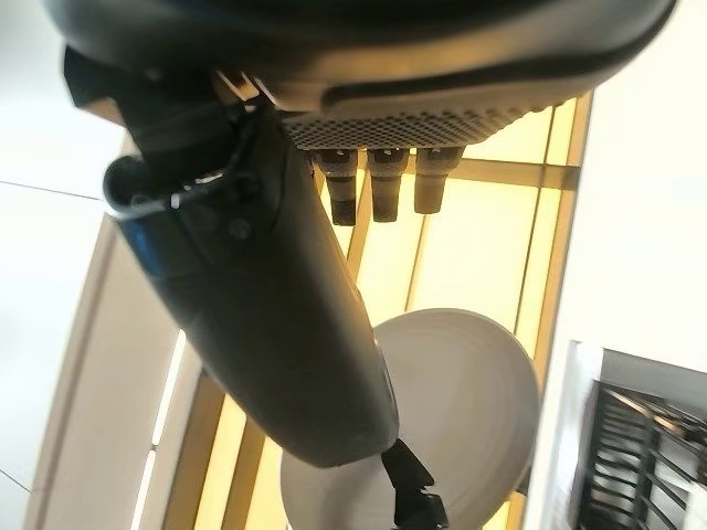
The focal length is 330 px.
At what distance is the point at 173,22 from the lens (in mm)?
44

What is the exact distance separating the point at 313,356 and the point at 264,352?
0.010m

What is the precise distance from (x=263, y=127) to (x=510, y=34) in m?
0.037

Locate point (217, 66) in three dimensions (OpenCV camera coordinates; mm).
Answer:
(-20, -31, 50)

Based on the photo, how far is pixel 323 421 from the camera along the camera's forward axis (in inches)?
3.26

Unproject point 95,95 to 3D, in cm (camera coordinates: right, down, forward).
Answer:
(-3.8, -2.7, 4.9)

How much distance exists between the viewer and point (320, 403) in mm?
79

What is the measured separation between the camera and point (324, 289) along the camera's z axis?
6.6cm

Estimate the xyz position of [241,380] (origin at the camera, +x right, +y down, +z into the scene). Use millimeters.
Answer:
(-23, 22, 70)

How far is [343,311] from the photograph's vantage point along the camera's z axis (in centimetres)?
7.2

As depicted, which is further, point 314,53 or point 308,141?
point 308,141

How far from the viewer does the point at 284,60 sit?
4.9 centimetres

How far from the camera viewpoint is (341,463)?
0.321ft

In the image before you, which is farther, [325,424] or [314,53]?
[325,424]

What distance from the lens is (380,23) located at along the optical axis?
42 millimetres

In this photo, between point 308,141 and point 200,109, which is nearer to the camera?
point 200,109

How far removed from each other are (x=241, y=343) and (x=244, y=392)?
0.014 meters

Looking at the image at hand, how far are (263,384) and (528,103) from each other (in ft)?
0.245

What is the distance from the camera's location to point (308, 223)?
6.0 cm

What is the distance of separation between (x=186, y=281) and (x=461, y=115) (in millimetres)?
59

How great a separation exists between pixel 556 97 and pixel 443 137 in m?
0.022
